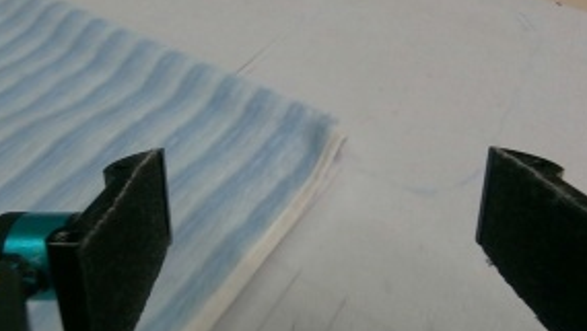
Prompt: Estimate the distance between the camera and the spot at (x=565, y=292).
Response: 7.8 cm

Prompt: Camera-to-spot at (x=272, y=146) range?
Response: 21.1 cm

Prompt: Measure the straight-line distance from the spot at (x=342, y=134) to the spot at (x=83, y=272).
Response: 16.3 cm

